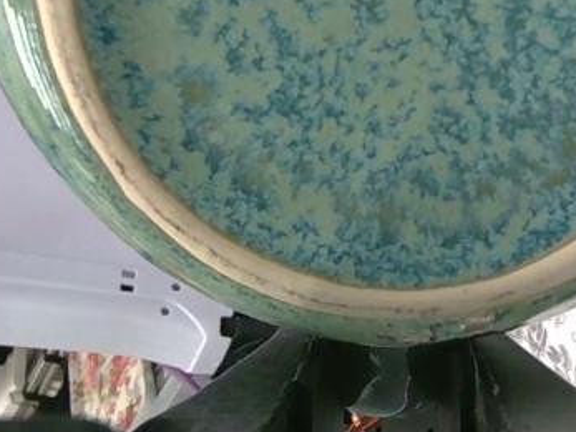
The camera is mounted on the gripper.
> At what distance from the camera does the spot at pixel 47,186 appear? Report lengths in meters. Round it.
0.79
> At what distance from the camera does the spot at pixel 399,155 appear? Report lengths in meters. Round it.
0.08
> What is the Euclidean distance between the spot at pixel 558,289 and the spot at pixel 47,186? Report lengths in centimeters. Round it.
76
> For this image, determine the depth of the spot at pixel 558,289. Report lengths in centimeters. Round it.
8
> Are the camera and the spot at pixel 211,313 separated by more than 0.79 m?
No
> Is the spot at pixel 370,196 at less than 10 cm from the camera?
Yes
